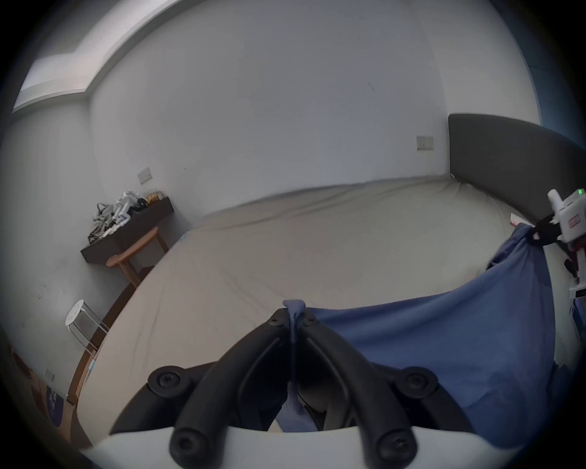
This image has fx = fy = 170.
Query: Depth reading at the point at (359,145)? Measure in meters.
Result: 0.963 meters.
Query: Work out how far the point at (208,223) is from the camera's viewpoint. Measure in meters.
Result: 1.030 meters.
Query: Distance to the point at (229,107) exceeds distance to the point at (204,253) by how much? Measure in meters.
Result: 0.147 meters.
Query: Camera-wise, the point at (192,299) or the point at (314,158), which is closer?
Result: The point at (192,299).
Query: What's the camera's distance to the point at (159,162)? Measure in meters.
Result: 0.998 meters.
Query: The point at (229,107) to the point at (159,162), how far? Measure in meters.
Result: 0.698 meters.
